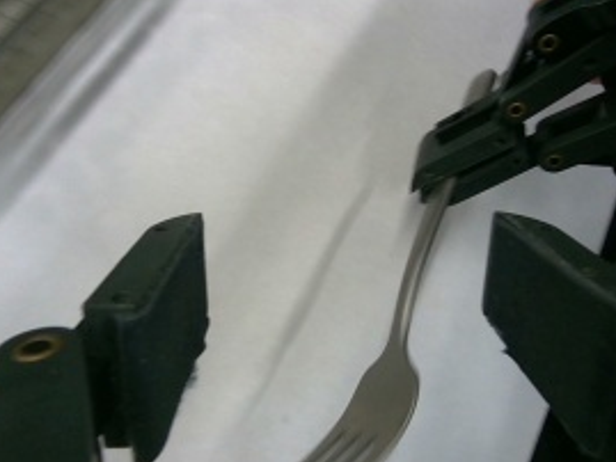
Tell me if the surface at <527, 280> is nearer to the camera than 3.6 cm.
No.
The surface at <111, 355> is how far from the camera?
Approximately 6.7 cm.
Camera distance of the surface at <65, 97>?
Approximately 20.3 cm.
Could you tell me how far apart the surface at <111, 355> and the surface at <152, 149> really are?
Approximately 14.9 cm.
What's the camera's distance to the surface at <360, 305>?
Approximately 19.7 cm.
